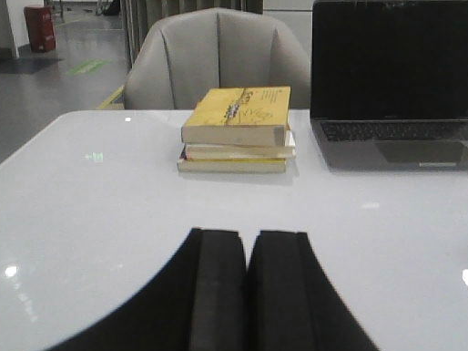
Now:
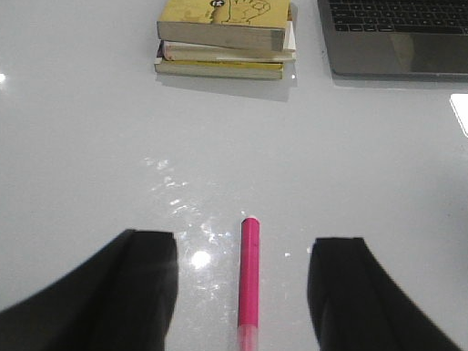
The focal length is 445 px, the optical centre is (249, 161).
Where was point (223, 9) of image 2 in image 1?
[234, 119]
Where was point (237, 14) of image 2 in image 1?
[245, 120]
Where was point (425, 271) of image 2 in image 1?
[432, 292]
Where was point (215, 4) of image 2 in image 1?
[228, 116]
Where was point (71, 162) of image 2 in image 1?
[102, 227]
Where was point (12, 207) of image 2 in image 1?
[48, 257]
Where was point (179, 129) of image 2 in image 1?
[198, 204]
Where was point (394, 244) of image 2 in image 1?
[400, 275]
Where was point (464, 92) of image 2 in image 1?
[446, 176]
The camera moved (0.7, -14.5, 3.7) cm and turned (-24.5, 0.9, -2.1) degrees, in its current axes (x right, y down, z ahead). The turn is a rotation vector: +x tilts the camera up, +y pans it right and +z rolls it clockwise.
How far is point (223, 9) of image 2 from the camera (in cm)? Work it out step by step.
Same point in image 1: (234, 119)
Lens distortion: small
Without the rotation = (234, 119) rotated by (24.5, -0.9, 2.1) degrees = (230, -96)
Parallax in y = -96 - 9 = -105 px
Pixels from centre = -96 - 161 = -257 px
Depth = (focal length * move down - pixels from centre * move ahead) / parallax = (445 * (-14.5) - (-257) * 3.7) / (-105) = (-6452.5 - (-950.9)) / (-105) = -5501.6 / (-105) = 52.4 cm
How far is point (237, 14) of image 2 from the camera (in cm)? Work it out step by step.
Same point in image 1: (245, 120)
Lens distortion: small
Without the rotation = (245, 120) rotated by (24.5, -0.9, 2.1) degrees = (242, -94)
Parallax in y = -94 - 14 = -108 px
Pixels from centre = -94 - 161 = -255 px
Depth = (focal length * move down - pixels from centre * move ahead) / parallax = (445 * (-14.5) - (-255) * 3.7) / (-108) = (-6452.5 - (-943.5)) / (-108) = -5509 / (-108) = 51.0 cm
